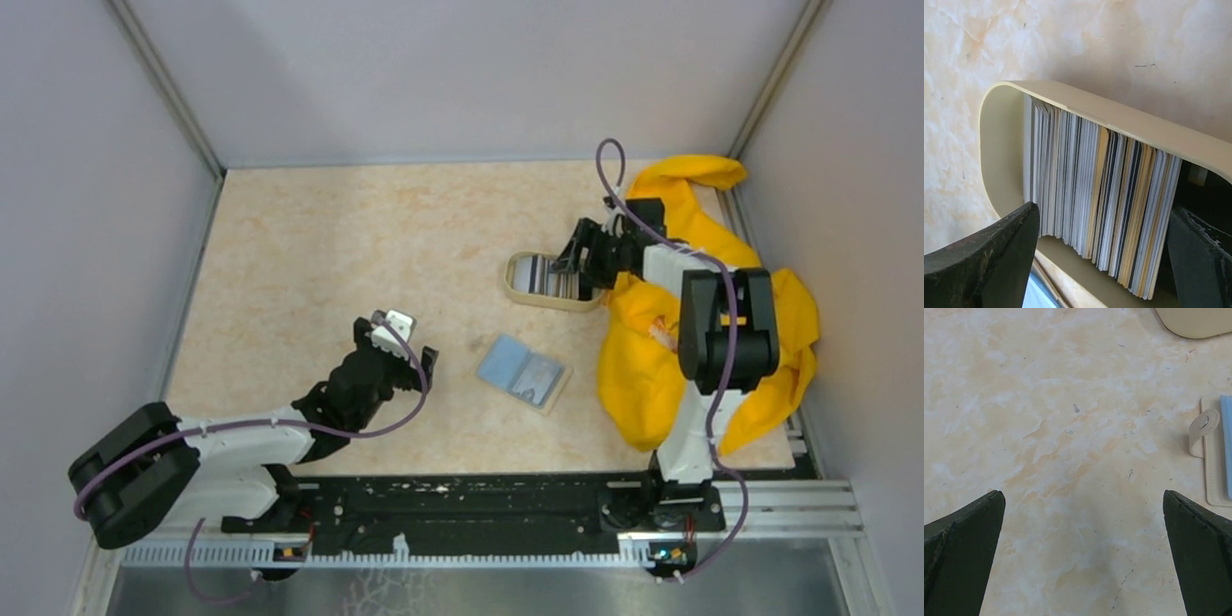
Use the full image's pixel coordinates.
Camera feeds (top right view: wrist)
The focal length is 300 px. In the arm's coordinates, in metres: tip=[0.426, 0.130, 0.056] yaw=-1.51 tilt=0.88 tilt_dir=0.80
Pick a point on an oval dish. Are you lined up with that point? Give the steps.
Oval dish: at (1230, 161)
Spot straight below the gripper: (1110, 202)
Offset right in the image ≈ 0.057 m
Offset up in the image ≈ 0.032 m
Image right, in the arm's axes = (cos(yaw), sin(yaw)) = (cos(-1.51), sin(-1.51)) = (0.061, -0.998)
Image up, in the arm's axes = (-sin(yaw), cos(yaw)) = (0.998, 0.061)
Move = offset right × image right + offset up × image up = 0.057 × (0.061, -0.998) + 0.032 × (0.998, 0.061) = (0.035, -0.055) m
Target = tip + move = (0.426, 0.130) + (0.035, -0.055) = (0.461, 0.075) m
Distance to move = √(0.035² + (-0.055)²) = 0.065 m
Lined up (within 0.02 m)? 0.065 ≥ 0.02, so no
